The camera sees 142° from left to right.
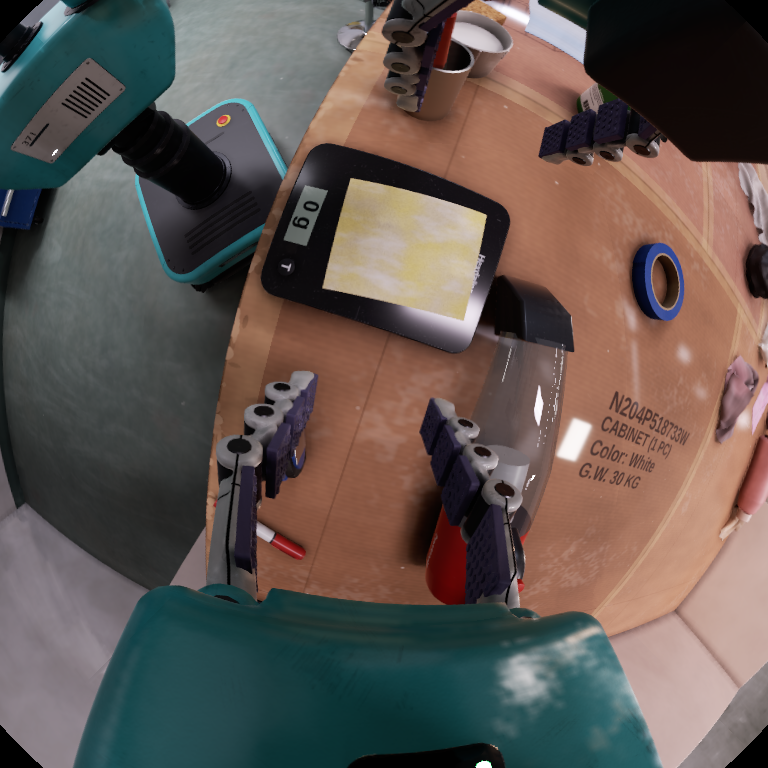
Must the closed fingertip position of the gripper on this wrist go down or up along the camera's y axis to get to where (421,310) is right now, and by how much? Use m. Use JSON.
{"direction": "up", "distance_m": 0.088}

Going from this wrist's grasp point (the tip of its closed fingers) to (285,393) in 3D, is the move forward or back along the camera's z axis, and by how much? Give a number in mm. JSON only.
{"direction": "back", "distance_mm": 23}

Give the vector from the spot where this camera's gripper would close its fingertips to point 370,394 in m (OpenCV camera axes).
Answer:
(-0.008, -0.006, 0.175)

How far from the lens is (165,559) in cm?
124.6

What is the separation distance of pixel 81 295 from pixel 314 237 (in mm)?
1500

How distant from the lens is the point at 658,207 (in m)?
0.286

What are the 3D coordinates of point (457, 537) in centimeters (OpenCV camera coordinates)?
(7.3, 15.3, 27.7)

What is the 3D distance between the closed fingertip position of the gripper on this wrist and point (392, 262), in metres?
0.184

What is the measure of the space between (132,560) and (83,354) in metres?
1.280

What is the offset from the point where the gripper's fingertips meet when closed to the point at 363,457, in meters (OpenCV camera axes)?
(-0.017, 0.065, 0.192)

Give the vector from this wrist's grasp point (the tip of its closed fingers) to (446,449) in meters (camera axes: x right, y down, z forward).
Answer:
(0.033, 0.010, -0.021)

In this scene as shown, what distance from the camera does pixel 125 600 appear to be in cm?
113.0

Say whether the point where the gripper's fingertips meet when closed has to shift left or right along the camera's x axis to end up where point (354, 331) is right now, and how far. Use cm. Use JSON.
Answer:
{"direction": "left", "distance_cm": 2.3}

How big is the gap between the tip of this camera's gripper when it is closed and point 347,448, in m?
0.198

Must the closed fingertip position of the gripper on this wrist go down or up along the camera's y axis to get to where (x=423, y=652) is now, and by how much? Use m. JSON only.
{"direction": "down", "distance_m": 0.020}

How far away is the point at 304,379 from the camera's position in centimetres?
14.4

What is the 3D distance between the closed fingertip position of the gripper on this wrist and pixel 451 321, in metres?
0.180

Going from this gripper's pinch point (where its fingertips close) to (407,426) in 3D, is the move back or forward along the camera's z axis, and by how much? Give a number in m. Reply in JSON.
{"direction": "forward", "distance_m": 0.186}

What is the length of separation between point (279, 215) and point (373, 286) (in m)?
0.127

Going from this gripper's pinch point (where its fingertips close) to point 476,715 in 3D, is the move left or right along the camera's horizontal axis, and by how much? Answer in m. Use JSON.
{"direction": "right", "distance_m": 0.018}
